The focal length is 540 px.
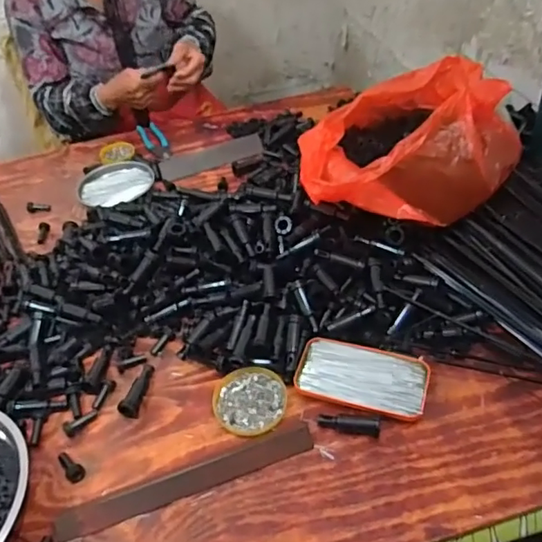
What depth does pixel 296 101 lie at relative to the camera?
1.19m

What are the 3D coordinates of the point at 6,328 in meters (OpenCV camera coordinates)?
(-0.363, 0.079, 0.744)

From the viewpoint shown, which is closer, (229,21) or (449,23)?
(449,23)

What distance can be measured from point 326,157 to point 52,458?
1.688 ft

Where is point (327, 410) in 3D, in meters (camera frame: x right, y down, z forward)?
(0.062, 0.155, 0.601)

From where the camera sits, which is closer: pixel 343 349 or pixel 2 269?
pixel 343 349

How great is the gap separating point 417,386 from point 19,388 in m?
0.47

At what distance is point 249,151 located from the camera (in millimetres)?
1008

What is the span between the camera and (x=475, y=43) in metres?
1.08

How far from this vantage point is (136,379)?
64.5 centimetres

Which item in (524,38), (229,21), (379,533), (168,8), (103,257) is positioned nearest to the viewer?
(379,533)

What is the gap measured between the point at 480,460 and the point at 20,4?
4.251ft

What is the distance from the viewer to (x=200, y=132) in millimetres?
1120

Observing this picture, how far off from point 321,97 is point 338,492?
2.888 feet

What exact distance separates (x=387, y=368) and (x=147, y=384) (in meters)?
0.29

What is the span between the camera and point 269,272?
0.70 m

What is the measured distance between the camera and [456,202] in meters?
0.72

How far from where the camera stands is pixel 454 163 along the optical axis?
2.290 feet

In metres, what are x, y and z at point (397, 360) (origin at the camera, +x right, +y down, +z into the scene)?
(0.149, 0.105, 0.636)

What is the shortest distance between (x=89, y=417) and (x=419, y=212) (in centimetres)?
48.9

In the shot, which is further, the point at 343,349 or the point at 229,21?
the point at 229,21

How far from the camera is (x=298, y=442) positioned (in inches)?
22.76

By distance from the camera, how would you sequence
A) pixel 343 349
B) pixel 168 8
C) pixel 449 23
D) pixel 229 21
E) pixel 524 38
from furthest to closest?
pixel 229 21
pixel 168 8
pixel 449 23
pixel 524 38
pixel 343 349
